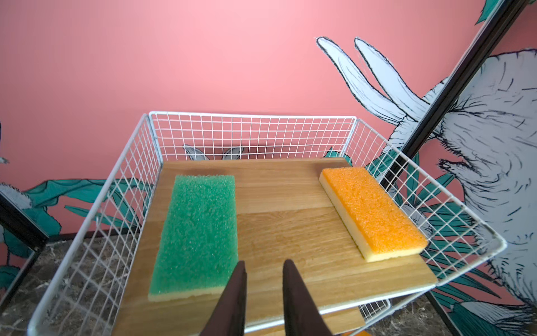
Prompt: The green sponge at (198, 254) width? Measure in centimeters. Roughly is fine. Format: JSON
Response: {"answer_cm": 7}

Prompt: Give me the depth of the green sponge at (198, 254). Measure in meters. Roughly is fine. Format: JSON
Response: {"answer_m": 0.16}

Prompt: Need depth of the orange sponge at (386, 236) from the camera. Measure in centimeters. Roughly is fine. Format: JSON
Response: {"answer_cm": 19}

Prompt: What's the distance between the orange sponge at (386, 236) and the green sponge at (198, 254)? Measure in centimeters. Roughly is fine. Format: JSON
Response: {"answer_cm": 19}

